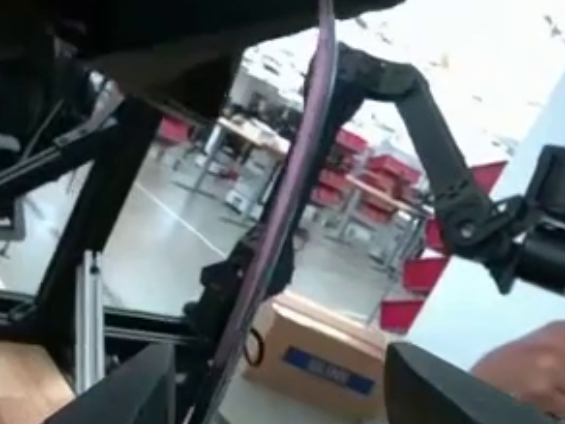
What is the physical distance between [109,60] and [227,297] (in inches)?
25.77

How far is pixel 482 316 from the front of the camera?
3.592 m

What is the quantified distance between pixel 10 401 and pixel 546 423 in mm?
511

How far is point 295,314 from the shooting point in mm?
2905

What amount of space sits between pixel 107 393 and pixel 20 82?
6.438ft

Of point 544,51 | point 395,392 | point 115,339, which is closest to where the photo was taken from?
point 395,392

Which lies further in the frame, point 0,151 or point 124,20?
point 0,151

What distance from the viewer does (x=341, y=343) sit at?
114.05 inches

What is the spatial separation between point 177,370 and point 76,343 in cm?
19.1

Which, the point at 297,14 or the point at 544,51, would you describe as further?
the point at 544,51

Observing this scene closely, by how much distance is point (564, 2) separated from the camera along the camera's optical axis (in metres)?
3.988

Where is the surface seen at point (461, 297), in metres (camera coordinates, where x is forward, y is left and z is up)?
(3.696, -1.027, -0.499)

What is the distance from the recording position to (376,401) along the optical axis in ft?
9.714

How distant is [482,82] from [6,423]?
406.8 cm

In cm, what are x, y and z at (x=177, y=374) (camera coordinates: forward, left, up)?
(75.4, 13.1, -20.1)

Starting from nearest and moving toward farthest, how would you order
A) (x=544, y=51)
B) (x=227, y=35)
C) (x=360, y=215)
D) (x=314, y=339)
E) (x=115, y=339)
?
(x=227, y=35) < (x=115, y=339) < (x=314, y=339) < (x=544, y=51) < (x=360, y=215)

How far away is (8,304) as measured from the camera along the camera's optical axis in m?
0.611

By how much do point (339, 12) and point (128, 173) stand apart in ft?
1.648

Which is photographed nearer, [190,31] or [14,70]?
[190,31]

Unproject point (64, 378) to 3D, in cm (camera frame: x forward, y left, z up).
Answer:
(57.5, 20.9, -15.9)

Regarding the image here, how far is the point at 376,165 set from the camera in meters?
4.683

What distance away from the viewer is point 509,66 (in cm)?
407.4

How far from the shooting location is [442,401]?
8.4cm
